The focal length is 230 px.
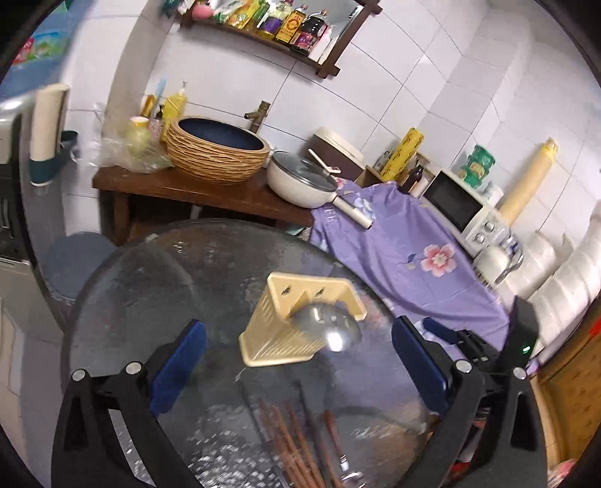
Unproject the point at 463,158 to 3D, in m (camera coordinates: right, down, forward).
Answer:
(0.948, -0.547, 1.003)

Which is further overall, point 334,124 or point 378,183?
point 378,183

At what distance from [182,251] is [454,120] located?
152.7 centimetres

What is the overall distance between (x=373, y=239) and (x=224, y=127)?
792 mm

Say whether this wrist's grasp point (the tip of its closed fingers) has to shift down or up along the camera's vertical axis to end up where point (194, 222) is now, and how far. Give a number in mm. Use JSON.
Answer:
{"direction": "up", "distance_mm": 113}

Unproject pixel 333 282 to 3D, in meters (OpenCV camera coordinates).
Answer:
(0.053, 0.045, 0.359)

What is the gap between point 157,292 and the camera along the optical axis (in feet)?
1.167

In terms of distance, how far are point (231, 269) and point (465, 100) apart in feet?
5.148

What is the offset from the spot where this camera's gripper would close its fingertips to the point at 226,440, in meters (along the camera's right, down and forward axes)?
(-0.103, 0.230, 0.101)

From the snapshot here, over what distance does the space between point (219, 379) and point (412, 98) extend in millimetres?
1597

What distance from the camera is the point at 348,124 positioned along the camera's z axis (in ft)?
3.627

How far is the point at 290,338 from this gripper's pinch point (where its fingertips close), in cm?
19.0

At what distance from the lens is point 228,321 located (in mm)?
394

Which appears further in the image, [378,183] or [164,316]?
[378,183]

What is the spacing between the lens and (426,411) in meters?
0.408

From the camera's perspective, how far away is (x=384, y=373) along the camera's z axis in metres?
0.459

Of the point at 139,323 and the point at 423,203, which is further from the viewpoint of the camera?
the point at 423,203

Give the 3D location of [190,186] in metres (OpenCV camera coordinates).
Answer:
(-0.341, -0.208, 0.638)

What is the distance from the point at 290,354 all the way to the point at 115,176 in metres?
0.688

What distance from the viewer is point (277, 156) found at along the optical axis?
32.12 inches

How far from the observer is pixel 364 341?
513mm

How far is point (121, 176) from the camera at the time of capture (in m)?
0.512

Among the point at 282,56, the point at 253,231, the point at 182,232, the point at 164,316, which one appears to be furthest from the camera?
the point at 282,56

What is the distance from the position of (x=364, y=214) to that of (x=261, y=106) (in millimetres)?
635

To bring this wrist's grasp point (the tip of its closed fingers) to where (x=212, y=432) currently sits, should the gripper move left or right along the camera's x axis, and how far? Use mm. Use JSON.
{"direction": "left", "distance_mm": 123}

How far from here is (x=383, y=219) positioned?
3.501 ft

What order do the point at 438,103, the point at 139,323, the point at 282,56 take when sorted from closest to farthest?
the point at 139,323, the point at 282,56, the point at 438,103
